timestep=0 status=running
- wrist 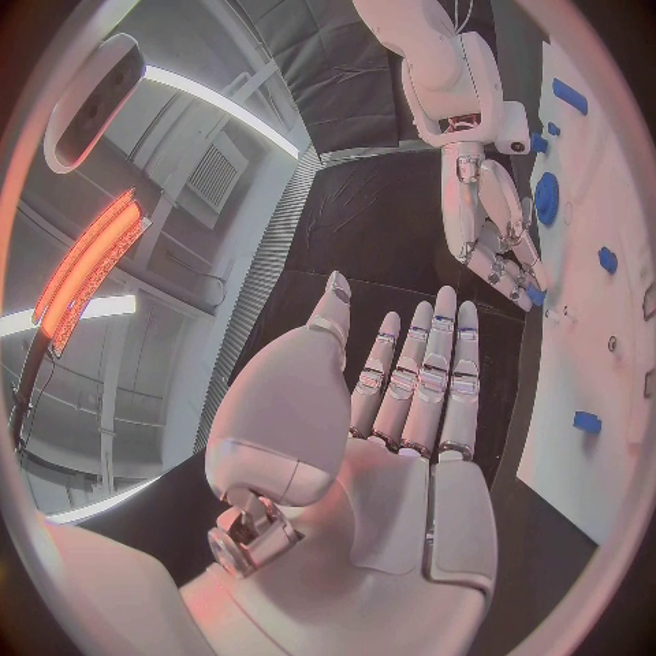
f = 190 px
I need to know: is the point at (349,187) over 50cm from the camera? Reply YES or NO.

YES

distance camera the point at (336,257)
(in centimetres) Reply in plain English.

The distance between the lens and the point at (336,257) is 96.6cm.

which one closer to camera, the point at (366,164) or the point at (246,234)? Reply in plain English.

Of the two, the point at (366,164) and the point at (246,234), the one nearest the camera is the point at (366,164).

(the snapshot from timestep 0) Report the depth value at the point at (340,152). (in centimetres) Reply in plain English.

The range from the camera to the point at (340,152) is 120.8cm.

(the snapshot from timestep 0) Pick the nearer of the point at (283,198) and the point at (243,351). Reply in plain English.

Of the point at (283,198) and the point at (243,351), the shallower in depth is the point at (243,351).

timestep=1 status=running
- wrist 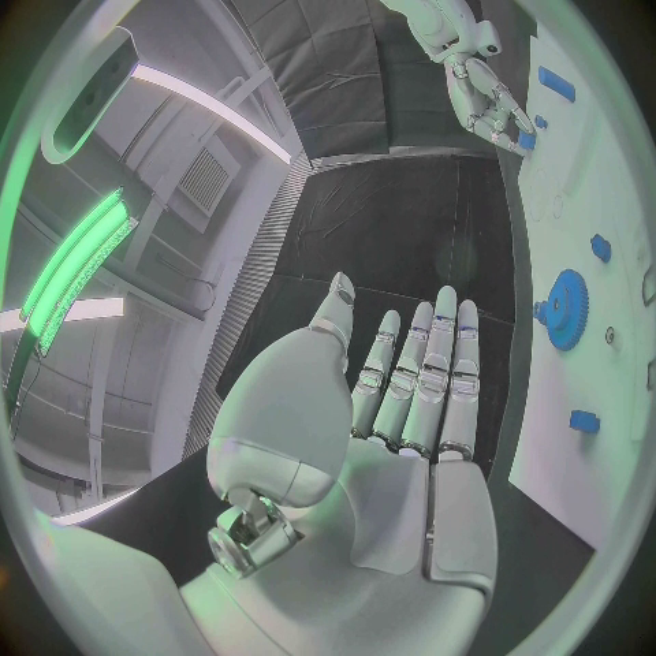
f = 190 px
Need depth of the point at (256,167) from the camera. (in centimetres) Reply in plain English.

Seen from the camera, the point at (256,167) lies at a depth of 188.9cm.

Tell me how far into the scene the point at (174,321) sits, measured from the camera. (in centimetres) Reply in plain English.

In this image, the depth of the point at (174,321) is roughly 164.0cm.

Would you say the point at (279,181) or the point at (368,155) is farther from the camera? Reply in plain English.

Between the point at (279,181) and the point at (368,155), the more distant from the lens is the point at (279,181).

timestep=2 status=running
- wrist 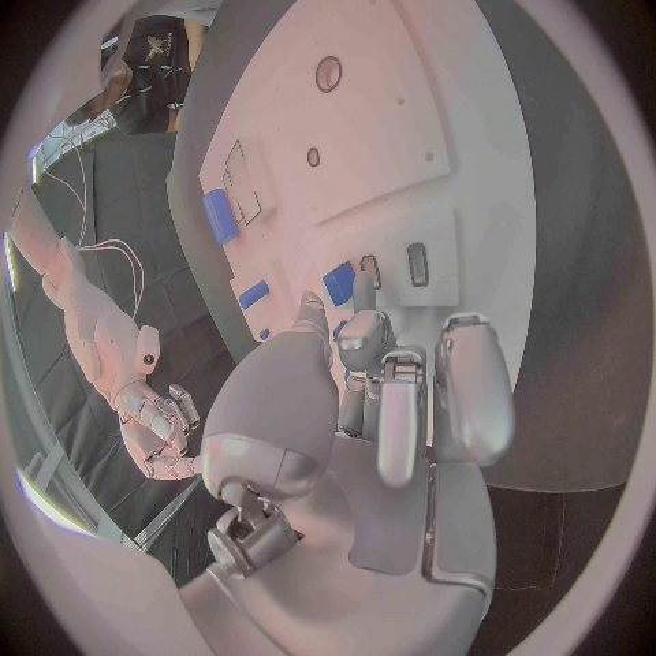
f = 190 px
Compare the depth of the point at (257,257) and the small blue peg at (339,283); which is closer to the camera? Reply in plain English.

Out of the point at (257,257) and the small blue peg at (339,283), closest to the camera is the small blue peg at (339,283).

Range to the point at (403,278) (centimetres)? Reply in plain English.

The estimated depth of the point at (403,278) from the camera is 12.3cm.

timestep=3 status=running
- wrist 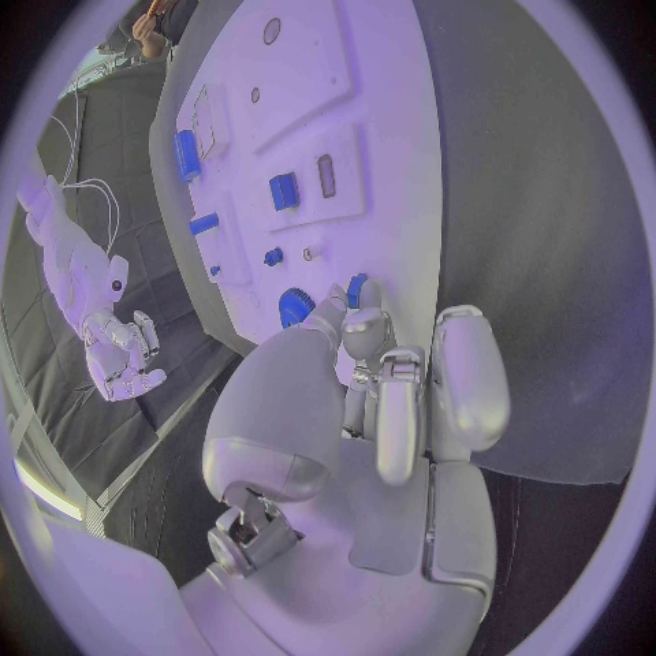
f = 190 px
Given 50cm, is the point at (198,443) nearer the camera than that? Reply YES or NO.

NO

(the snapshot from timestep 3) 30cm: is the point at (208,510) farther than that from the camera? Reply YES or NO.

YES

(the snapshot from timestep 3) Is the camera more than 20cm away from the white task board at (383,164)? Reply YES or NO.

NO

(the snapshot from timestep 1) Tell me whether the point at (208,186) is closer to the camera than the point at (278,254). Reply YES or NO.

NO

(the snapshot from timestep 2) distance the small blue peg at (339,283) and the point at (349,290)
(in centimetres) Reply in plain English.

A straight line from the small blue peg at (339,283) to the point at (349,290) would be 0.9cm long.

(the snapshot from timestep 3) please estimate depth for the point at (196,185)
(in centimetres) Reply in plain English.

In camera coordinates, the point at (196,185) has a depth of 23.1cm.

